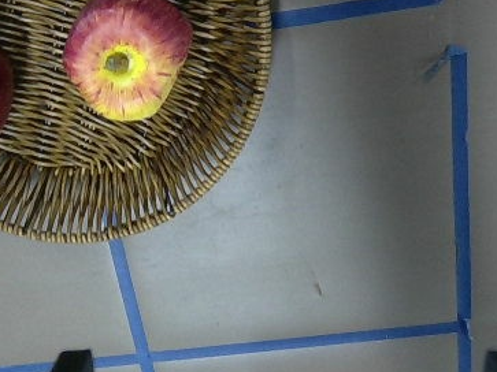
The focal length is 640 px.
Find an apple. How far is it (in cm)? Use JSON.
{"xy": [129, 40], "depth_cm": 32.9}
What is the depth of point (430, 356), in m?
0.480
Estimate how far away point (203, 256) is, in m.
0.457
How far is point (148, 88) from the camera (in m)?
0.338
